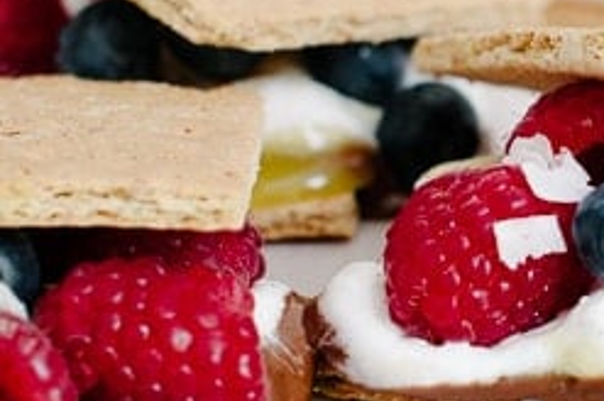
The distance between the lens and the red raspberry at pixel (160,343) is 36.0 centimeters.
